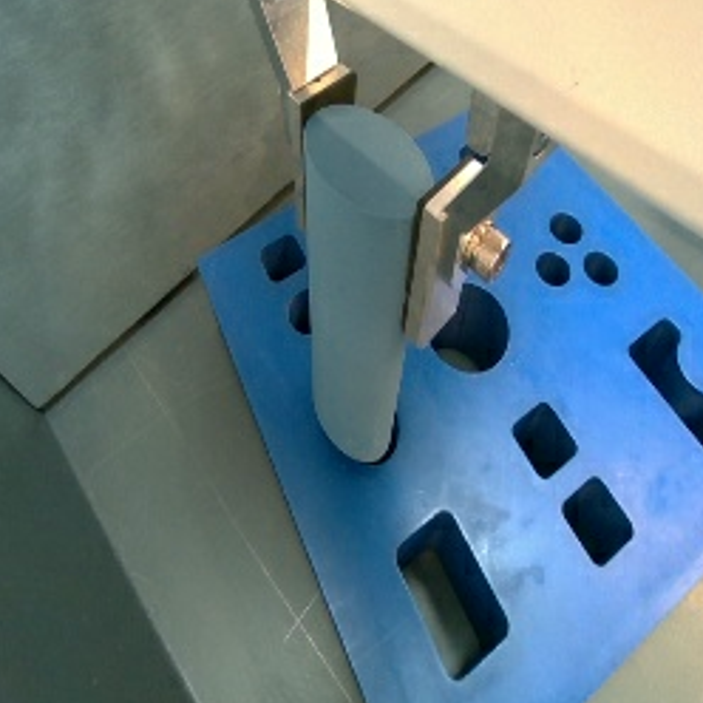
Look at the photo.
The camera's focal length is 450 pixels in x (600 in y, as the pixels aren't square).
Input: Is it the spot at (522,364) or the spot at (659,517) that's farther from the camera?
Output: spot at (522,364)
Input: Checking: how far is the spot at (180,633) from my camera right now? I need it in inches. Just the number.
Output: 8.6
Input: Tell which is farther away: the spot at (202,131) or the spot at (355,214).
Output: spot at (202,131)
Input: How far is the spot at (355,214) away from the spot at (522,364)? I need it in inches. Just the number.
Output: 5.6
Input: Figure out whether the spot at (429,384) or the spot at (378,262) is nearer the camera.
Output: spot at (378,262)
